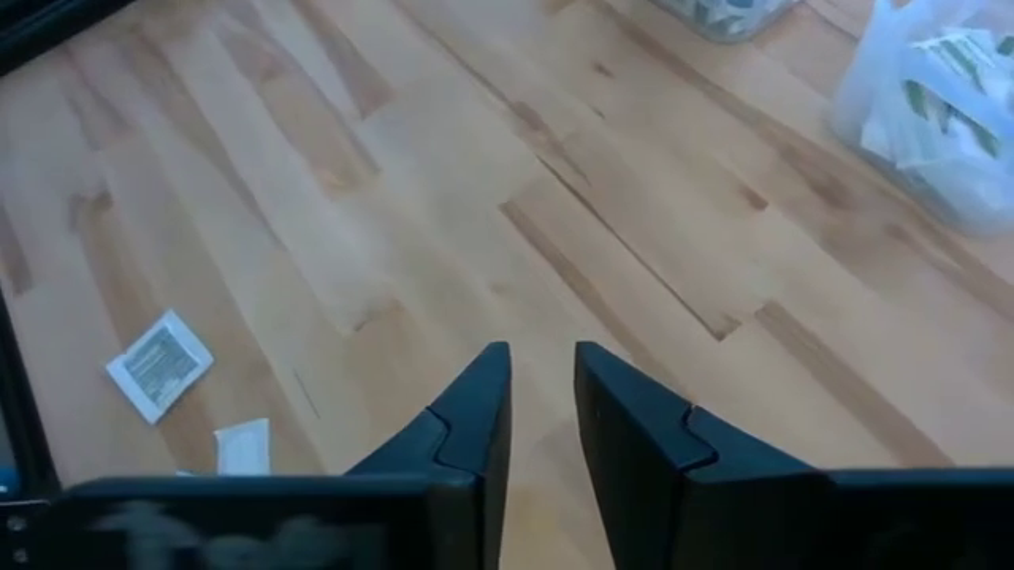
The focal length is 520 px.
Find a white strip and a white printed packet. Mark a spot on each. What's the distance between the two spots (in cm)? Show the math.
White strip: pixel (244, 456), depth ≈ 30.0 cm
White printed packet: pixel (163, 363), depth ≈ 32.9 cm
Gap in the image plane ≈ 8.4 cm
Depth gap = 32.9 − 30.0 = 2.9 cm
Total distance = √(gap in the image plane² + depth gap²) = √(8.4² + 2.9²) = 8.9 cm
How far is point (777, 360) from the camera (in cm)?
28.2
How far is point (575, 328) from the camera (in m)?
0.304
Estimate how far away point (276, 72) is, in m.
0.420
